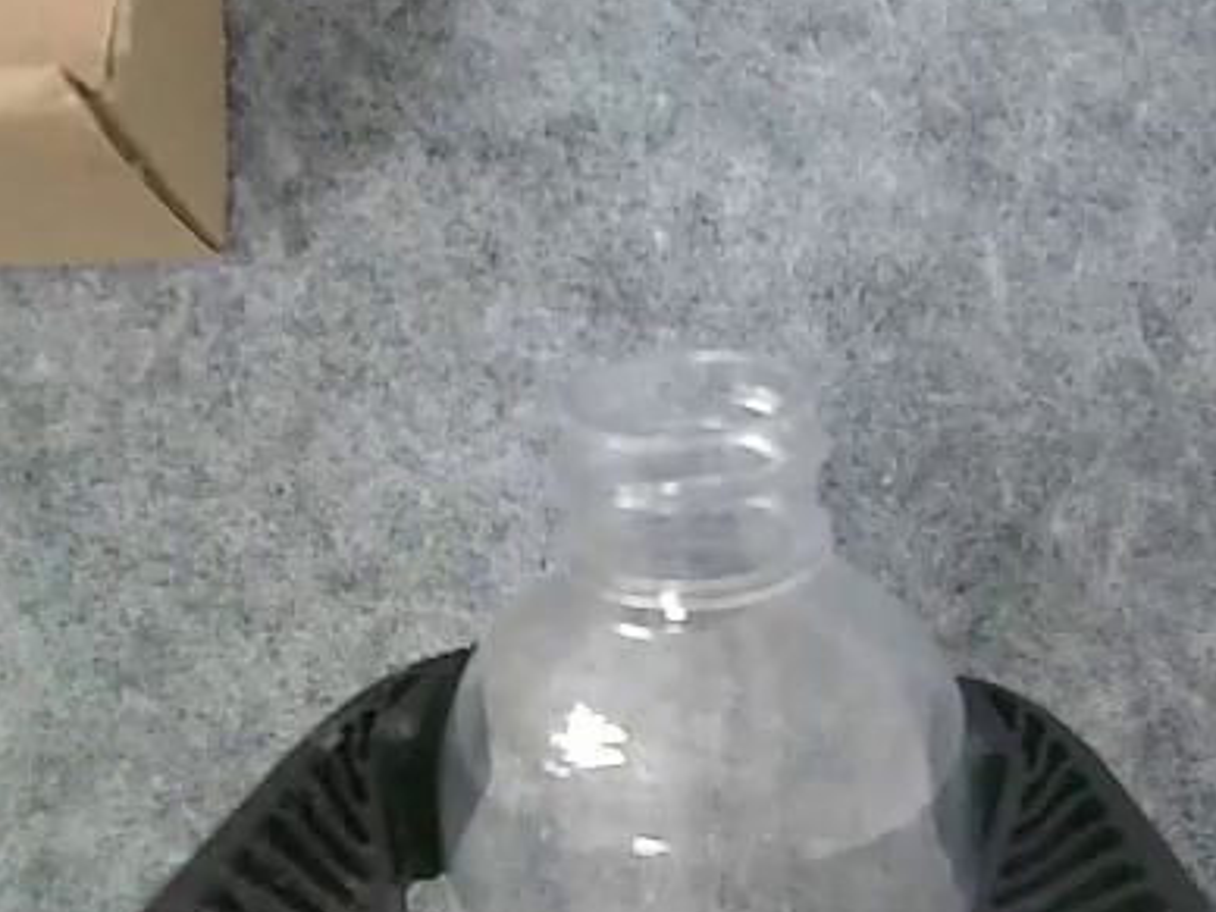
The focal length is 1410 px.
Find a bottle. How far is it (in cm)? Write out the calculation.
Location: (709, 803)
Edges: (443, 792), (966, 792)
Apparent span = 966 − 443 = 523 px
True span ≈ 4.5 cm
Depth = focal length × true span ÷ apparent span = 1410 × 4.5 ÷ 523 = 12.1 cm
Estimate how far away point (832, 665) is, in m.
0.127
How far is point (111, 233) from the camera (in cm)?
16.9
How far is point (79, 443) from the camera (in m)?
0.183
